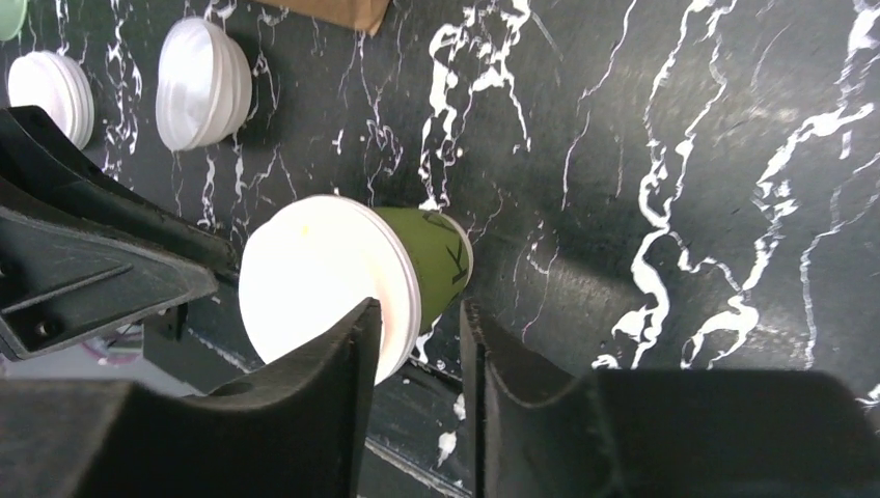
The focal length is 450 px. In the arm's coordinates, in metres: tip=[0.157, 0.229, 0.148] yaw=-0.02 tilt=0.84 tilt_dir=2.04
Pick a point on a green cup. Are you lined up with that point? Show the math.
Green cup: pixel (429, 232)
Spot straight below the gripper: (530, 250)
Offset right in the image ≈ -0.039 m
Offset up in the image ≈ 0.014 m
Image right, in the arm's axes = (cos(yaw), sin(yaw)) = (cos(-0.02), sin(-0.02)) = (1.000, -0.020)
Image up, in the arm's axes = (-sin(yaw), cos(yaw)) = (0.020, 1.000)
Move = offset right * image right + offset up * image up = -0.039 * (1.000, -0.020) + 0.014 * (0.020, 1.000) = (-0.039, 0.015) m
New position = tip + move = (0.157, 0.229) + (-0.039, 0.015) = (0.118, 0.244) m
Distance to move = sqrt((-0.039)^2 + 0.015^2) = 0.042 m
Lined up (within 0.02 m)? 0.042 >= 0.02, so no
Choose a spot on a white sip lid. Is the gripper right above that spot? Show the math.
White sip lid: pixel (322, 261)
Spot straight below the gripper: (530, 250)
Offset right in the image ≈ -0.053 m
Offset up in the image ≈ 0.009 m, after correcting for the viewing angle (in raw pixels, the point is below the landing spot)
Image right, in the arm's axes = (cos(yaw), sin(yaw)) = (cos(-0.02), sin(-0.02)) = (1.000, -0.020)
Image up, in the arm's axes = (-sin(yaw), cos(yaw)) = (0.020, 1.000)
Move = offset right * image right + offset up * image up = -0.053 * (1.000, -0.020) + 0.009 * (0.020, 1.000) = (-0.053, 0.010) m
New position = tip + move = (0.157, 0.229) + (-0.053, 0.010) = (0.104, 0.239) m
Distance to move = sqrt((-0.053)^2 + 0.010^2) = 0.054 m
Lined up (within 0.02 m)? 0.054 >= 0.02, so no
